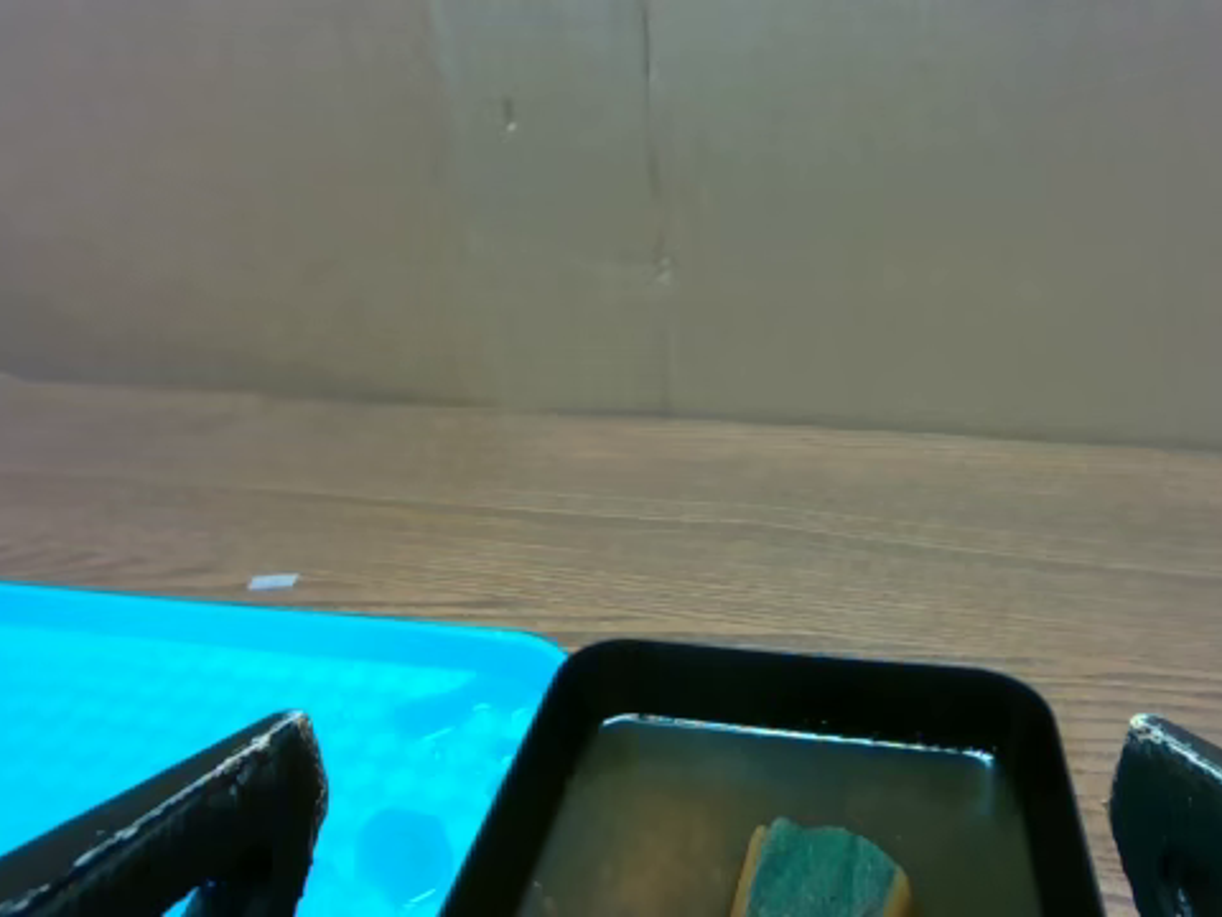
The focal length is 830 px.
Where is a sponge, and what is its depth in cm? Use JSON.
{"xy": [818, 874], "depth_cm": 25.4}
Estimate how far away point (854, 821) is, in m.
0.30
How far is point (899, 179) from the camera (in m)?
0.55
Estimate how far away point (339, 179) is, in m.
0.62
